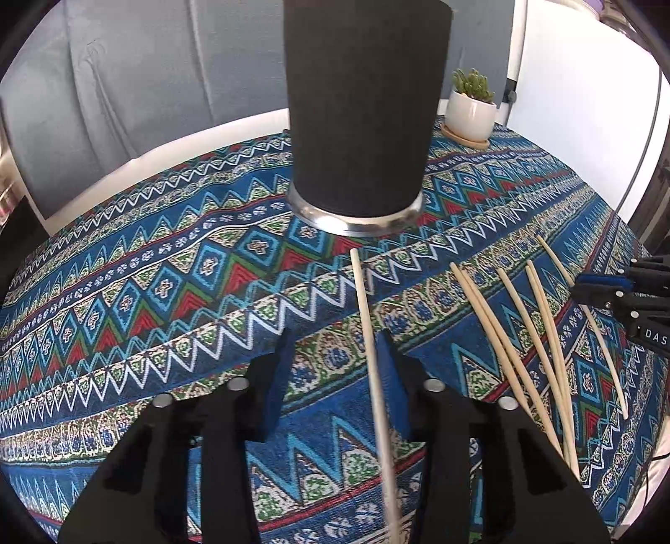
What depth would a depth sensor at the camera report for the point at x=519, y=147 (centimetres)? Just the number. 35.5
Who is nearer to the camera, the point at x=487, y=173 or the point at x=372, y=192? point at x=372, y=192
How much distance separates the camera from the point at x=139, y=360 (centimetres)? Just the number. 11.5
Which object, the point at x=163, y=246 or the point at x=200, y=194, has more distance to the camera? point at x=200, y=194
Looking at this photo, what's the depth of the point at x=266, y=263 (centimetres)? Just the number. 16.1
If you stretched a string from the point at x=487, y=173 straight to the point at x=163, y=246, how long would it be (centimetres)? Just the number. 34.8
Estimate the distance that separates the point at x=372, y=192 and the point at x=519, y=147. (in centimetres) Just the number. 42.6
